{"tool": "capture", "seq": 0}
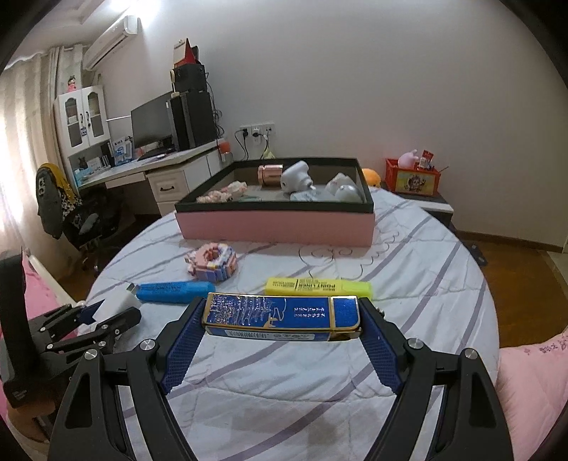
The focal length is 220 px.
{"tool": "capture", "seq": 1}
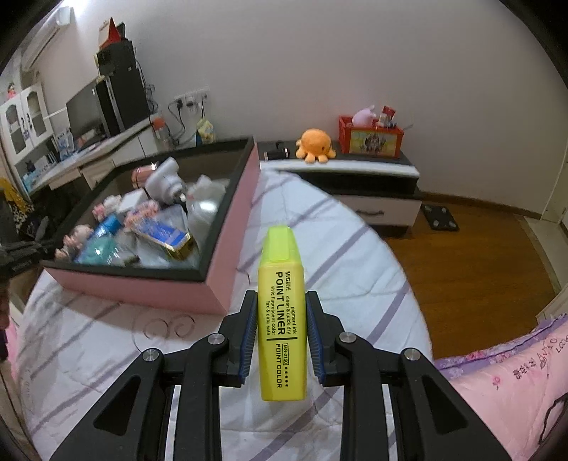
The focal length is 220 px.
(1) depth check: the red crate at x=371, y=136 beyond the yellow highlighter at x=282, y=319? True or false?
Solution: true
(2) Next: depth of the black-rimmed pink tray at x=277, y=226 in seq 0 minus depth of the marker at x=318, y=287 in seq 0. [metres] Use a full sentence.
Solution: Seen from the camera, the black-rimmed pink tray at x=277, y=226 in seq 0 lies further off than the marker at x=318, y=287 in seq 0 by about 0.076 metres.
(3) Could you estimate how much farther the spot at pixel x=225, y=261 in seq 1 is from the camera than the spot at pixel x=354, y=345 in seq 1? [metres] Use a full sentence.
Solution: The depth of the spot at pixel x=225, y=261 in seq 1 minus the depth of the spot at pixel x=354, y=345 in seq 1 comes out to 0.098 metres.
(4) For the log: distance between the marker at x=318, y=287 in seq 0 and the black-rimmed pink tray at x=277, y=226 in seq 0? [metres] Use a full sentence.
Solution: From the marker at x=318, y=287 in seq 0 to the black-rimmed pink tray at x=277, y=226 in seq 0 it is 0.106 metres.
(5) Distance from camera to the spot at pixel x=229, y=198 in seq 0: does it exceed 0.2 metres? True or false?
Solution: true
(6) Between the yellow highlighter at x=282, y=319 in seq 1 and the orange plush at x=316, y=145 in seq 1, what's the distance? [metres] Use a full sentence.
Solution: The yellow highlighter at x=282, y=319 in seq 1 and the orange plush at x=316, y=145 in seq 1 are 0.978 metres apart.
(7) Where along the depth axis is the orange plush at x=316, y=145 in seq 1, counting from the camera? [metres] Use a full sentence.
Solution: The distance from the camera to the orange plush at x=316, y=145 in seq 1 is 0.931 metres.
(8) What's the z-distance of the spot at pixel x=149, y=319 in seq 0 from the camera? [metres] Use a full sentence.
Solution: From where the picture was taken, the spot at pixel x=149, y=319 in seq 0 is about 0.191 metres away.
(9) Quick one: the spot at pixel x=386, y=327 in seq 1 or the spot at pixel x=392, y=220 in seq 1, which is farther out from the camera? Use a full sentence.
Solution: Between the spot at pixel x=392, y=220 in seq 1 and the spot at pixel x=386, y=327 in seq 1, the greater distance from the camera belongs to the spot at pixel x=392, y=220 in seq 1.
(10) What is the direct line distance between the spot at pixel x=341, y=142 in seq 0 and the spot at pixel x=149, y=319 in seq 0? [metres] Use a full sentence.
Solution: As the crow flies, the spot at pixel x=341, y=142 in seq 0 to the spot at pixel x=149, y=319 in seq 0 is 1.383 metres.
